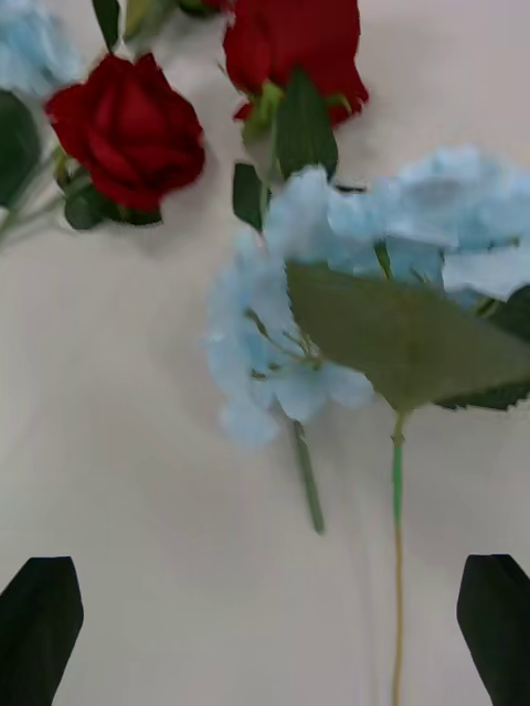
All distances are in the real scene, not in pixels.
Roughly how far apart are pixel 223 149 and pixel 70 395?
8.11 inches

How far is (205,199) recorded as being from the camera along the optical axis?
0.30 meters

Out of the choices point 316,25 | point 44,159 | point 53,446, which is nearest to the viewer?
point 316,25

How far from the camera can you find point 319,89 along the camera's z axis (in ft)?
0.77

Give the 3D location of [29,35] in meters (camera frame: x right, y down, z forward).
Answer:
(-0.184, -0.255, 0.343)

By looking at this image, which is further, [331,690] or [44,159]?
[44,159]

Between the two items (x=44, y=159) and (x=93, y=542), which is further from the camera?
(x=44, y=159)

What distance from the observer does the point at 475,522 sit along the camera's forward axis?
0.701 ft

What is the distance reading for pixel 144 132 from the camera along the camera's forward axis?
25.6cm

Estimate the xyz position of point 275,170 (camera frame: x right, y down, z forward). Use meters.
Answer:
(0.010, -0.120, 0.281)

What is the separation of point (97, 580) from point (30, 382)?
0.498 ft

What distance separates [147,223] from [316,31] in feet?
0.53

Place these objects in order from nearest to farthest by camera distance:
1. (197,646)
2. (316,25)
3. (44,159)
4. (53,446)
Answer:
(316,25) → (197,646) → (53,446) → (44,159)

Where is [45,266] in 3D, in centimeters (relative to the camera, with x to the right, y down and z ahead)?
(-16.9, -7.0, 34.1)

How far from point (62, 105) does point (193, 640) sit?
334 mm

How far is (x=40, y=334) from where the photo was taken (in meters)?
0.33

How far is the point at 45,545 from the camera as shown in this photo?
0.30 m

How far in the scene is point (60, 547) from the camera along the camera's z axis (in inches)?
11.67

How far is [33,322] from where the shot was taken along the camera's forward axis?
1.104 ft

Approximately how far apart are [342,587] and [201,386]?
140 mm

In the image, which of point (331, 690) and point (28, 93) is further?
point (28, 93)

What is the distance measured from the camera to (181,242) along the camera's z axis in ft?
0.98

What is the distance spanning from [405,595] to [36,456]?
26.0 centimetres
